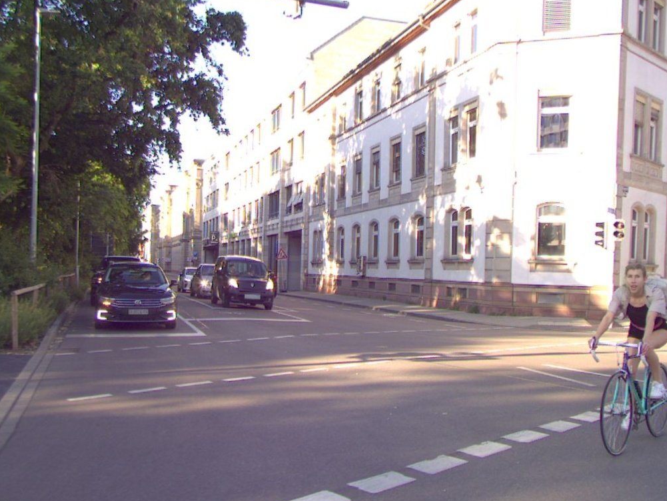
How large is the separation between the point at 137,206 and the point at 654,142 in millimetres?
44132

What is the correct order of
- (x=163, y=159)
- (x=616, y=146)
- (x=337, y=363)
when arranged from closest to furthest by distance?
(x=337, y=363)
(x=616, y=146)
(x=163, y=159)

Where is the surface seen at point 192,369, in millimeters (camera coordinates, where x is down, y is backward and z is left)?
(1598, -9025, 1974)

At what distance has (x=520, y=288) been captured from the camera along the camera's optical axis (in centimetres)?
2373

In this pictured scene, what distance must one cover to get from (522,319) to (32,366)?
1632cm

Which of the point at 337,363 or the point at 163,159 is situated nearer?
the point at 337,363

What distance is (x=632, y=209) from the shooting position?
942 inches

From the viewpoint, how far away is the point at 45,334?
38.9ft

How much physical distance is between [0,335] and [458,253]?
19.4m

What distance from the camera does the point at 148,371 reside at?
8789mm

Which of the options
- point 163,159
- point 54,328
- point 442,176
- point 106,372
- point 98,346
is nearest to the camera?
point 106,372

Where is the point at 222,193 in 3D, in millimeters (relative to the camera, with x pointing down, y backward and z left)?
(-6663, -79098, 13482)

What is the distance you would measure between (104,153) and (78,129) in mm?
4703

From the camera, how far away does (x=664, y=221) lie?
25.8 m

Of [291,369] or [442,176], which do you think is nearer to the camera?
[291,369]

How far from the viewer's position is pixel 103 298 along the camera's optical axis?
46.2ft

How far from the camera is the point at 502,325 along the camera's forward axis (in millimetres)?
19875

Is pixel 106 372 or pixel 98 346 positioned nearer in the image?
pixel 106 372

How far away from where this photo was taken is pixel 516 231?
78.2ft

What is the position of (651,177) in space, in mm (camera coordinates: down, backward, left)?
(-2468, -24747, -11267)

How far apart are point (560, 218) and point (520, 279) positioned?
242 centimetres

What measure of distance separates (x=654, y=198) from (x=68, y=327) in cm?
2090

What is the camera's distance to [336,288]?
132 feet
